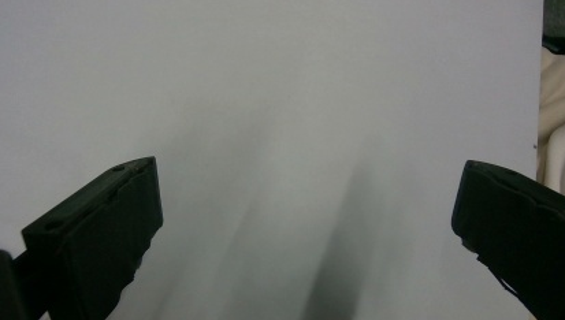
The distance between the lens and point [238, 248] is one hundred thirty-six millimetres.
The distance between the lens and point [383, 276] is one hundred thirty-six millimetres.
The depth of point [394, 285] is one hundred thirty-five millimetres.
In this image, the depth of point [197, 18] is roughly one hundred ninety-two millimetres.
